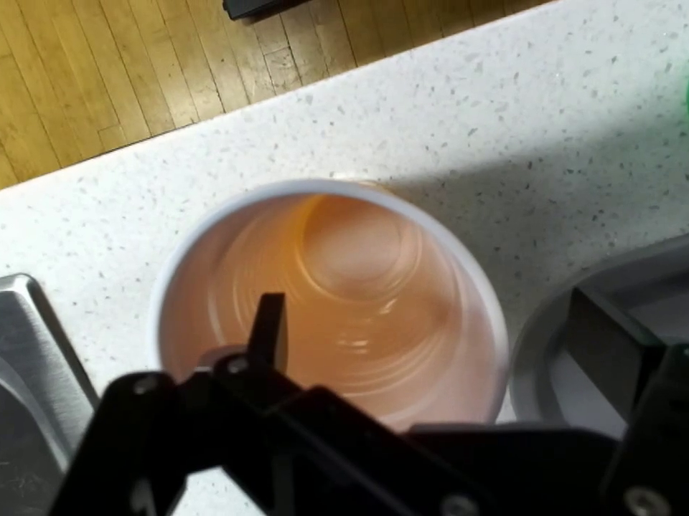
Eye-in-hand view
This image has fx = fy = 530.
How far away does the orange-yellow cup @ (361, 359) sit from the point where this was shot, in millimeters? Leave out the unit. 220
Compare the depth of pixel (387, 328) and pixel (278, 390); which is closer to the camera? pixel (278, 390)
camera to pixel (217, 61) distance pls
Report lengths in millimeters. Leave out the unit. 1082
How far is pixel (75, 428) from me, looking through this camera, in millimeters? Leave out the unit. 293
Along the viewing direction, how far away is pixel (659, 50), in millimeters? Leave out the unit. 213
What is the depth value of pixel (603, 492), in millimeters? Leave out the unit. 74
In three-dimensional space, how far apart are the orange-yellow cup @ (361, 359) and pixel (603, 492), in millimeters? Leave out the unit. 150
